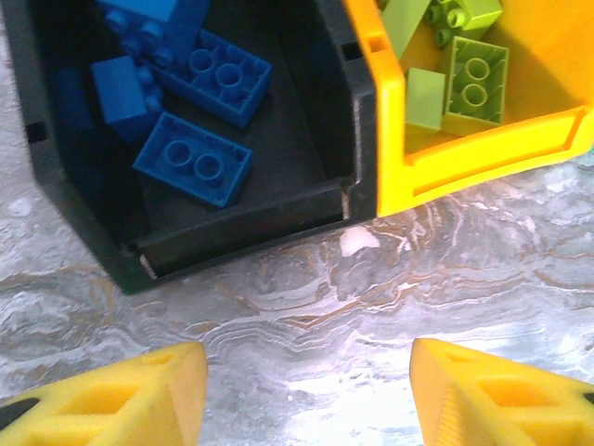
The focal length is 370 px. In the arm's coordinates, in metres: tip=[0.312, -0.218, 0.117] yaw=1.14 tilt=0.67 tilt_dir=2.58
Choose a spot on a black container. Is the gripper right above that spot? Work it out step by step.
Black container: at (310, 135)
Where the gripper would land: (287, 332)
Offset right in the picture: about 0.011 m
Offset up in the picture: about 0.107 m
Picture right, in the arm's axes = (cos(yaw), sin(yaw)) = (cos(1.14), sin(1.14)) = (0.418, 0.909)
Picture up, in the arm's axes = (-sin(yaw), cos(yaw)) = (-0.909, 0.418)
Move = offset right * picture right + offset up * picture up = 0.011 * (0.418, 0.909) + 0.107 * (-0.909, 0.418) = (-0.093, 0.055) m
Goal = tip + move = (0.312, -0.218) + (-0.093, 0.055) = (0.219, -0.163) m
Length of the move = sqrt((-0.093)^2 + 0.055^2) = 0.108 m
Lined up (within 0.02 m)? 0.108 >= 0.02, so no
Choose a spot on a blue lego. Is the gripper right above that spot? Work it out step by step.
Blue lego: at (224, 79)
Where the gripper would land: (287, 332)
Offset right in the picture: about -0.036 m
Offset up in the picture: about 0.128 m
Picture right, in the arm's axes = (cos(yaw), sin(yaw)) = (cos(1.14), sin(1.14)) = (0.418, 0.909)
Picture up, in the arm's axes = (-sin(yaw), cos(yaw)) = (-0.909, 0.418)
Move = offset right * picture right + offset up * picture up = -0.036 * (0.418, 0.909) + 0.128 * (-0.909, 0.418) = (-0.131, 0.021) m
Goal = tip + move = (0.312, -0.218) + (-0.131, 0.021) = (0.181, -0.197) m
Length of the move = sqrt((-0.131)^2 + 0.021^2) = 0.133 m
Lined up (within 0.02 m)? 0.133 >= 0.02, so no
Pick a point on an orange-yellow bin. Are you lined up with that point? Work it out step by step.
Orange-yellow bin: at (548, 129)
Where the gripper would land: (287, 332)
Offset right in the picture: about 0.122 m
Offset up in the picture: about 0.096 m
Picture right, in the arm's axes = (cos(yaw), sin(yaw)) = (cos(1.14), sin(1.14)) = (0.418, 0.909)
Picture up, in the arm's axes = (-sin(yaw), cos(yaw)) = (-0.909, 0.418)
Move = offset right * picture right + offset up * picture up = 0.122 * (0.418, 0.909) + 0.096 * (-0.909, 0.418) = (-0.036, 0.151) m
Goal = tip + move = (0.312, -0.218) + (-0.036, 0.151) = (0.276, -0.067) m
Length of the move = sqrt((-0.036)^2 + 0.151^2) = 0.155 m
Lined up (within 0.02 m)? 0.155 >= 0.02, so no
